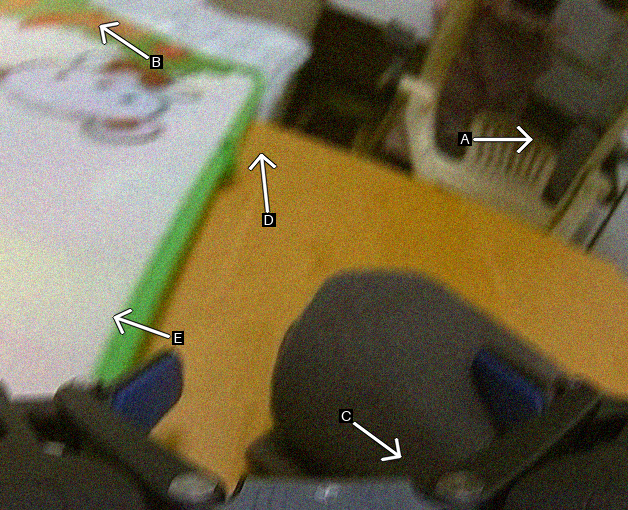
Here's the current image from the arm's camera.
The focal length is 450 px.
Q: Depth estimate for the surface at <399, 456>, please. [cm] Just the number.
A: 12.2
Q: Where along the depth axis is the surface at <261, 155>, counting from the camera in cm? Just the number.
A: 39.1
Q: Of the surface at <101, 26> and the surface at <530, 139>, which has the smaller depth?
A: surface at <101, 26>
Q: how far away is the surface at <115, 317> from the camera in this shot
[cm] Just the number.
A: 17.8
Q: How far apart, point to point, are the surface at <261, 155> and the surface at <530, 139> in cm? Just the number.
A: 61.7
